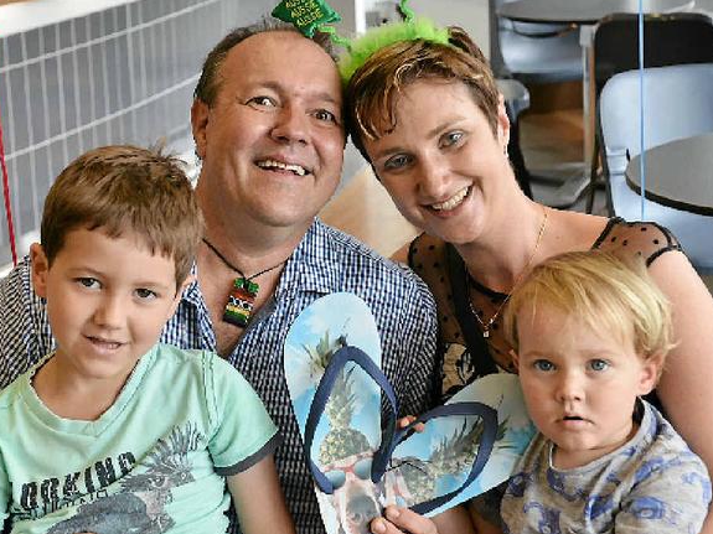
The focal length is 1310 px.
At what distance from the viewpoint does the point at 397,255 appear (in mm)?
2267

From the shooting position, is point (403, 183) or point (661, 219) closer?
point (403, 183)

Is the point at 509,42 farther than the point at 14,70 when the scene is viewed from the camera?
Yes

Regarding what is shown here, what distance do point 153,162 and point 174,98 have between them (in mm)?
2570

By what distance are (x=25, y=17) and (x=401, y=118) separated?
1.73 meters

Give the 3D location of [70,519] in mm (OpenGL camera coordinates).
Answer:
(-381, -337, -1740)

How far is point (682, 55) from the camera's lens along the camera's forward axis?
511 cm

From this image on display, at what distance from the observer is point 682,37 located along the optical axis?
16.7ft

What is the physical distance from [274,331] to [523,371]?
450 millimetres

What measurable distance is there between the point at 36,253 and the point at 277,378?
1.49ft

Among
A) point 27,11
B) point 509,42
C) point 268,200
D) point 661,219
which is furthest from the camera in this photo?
point 509,42

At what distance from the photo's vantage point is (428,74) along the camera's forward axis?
1.93 m

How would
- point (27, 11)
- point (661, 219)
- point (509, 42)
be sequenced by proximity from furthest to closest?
point (509, 42) > point (661, 219) > point (27, 11)

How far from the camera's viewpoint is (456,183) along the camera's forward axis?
192 cm

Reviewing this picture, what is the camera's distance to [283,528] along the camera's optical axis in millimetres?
1895

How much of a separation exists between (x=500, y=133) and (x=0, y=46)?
173 centimetres

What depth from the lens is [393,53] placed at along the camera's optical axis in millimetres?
1952

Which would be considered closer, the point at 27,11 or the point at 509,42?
the point at 27,11

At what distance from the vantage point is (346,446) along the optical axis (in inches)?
74.6

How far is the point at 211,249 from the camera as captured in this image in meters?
2.09

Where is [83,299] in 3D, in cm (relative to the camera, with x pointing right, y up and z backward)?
(-34, -4, -163)

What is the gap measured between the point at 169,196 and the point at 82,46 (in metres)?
2.05

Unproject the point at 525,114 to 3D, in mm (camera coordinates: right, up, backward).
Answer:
(1015, 918, -7849)
